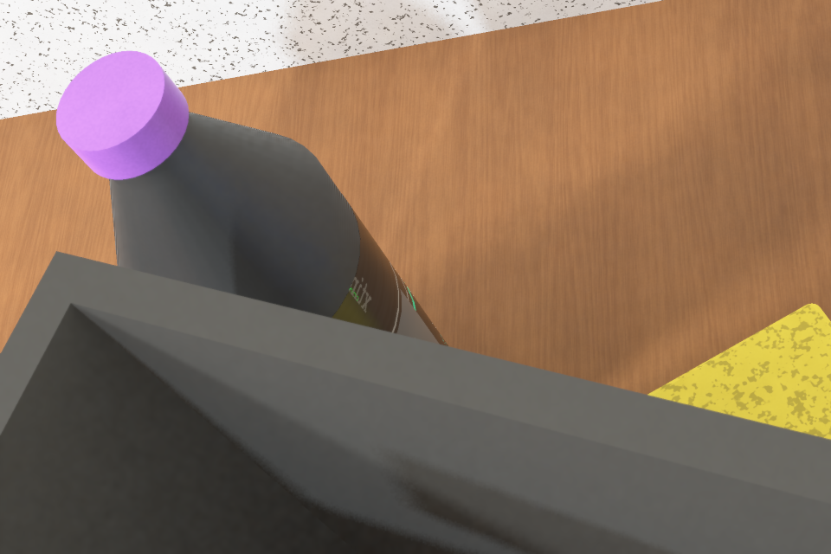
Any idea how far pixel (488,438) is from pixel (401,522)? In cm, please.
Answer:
The direct distance between pixel (488,438) and pixel (401,522) works out to 11.0 centimetres.
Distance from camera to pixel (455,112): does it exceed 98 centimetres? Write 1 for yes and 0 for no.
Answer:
0
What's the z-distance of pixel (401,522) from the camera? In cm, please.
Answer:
The distance from the camera to pixel (401,522) comes out to 36.9 centimetres.
